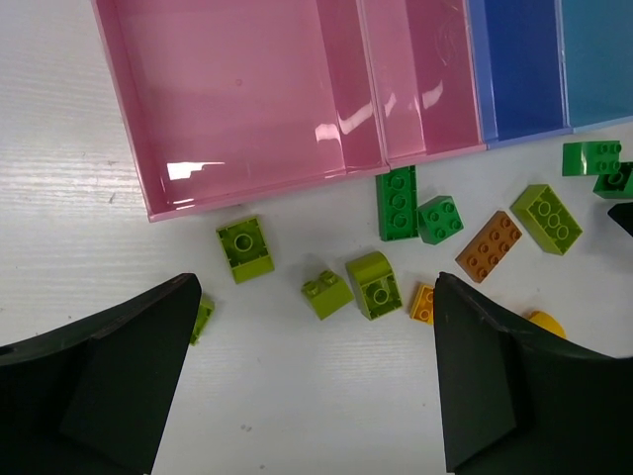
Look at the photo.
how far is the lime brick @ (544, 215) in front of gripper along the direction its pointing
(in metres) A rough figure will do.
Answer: 0.16 m
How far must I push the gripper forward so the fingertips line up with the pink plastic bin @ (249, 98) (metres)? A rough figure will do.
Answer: 0.18 m
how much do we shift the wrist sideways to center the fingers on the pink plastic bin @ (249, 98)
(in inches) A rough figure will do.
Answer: left: 2 in
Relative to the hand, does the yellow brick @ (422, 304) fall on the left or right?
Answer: right
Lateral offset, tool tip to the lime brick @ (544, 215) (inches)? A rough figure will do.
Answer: right: 8 in
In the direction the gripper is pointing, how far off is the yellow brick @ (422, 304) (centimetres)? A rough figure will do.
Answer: 9 cm
